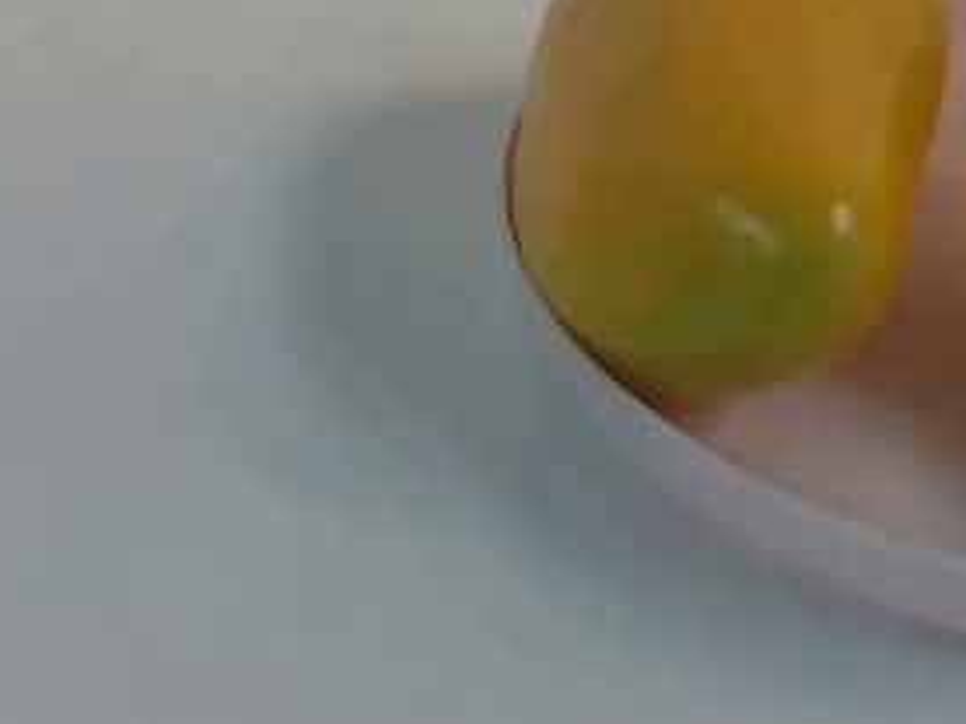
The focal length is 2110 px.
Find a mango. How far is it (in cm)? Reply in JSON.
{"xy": [743, 47], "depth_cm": 29.2}
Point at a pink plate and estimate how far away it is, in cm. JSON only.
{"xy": [953, 477], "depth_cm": 31.8}
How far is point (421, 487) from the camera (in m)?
0.324
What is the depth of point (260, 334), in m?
0.354
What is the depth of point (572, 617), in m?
0.301
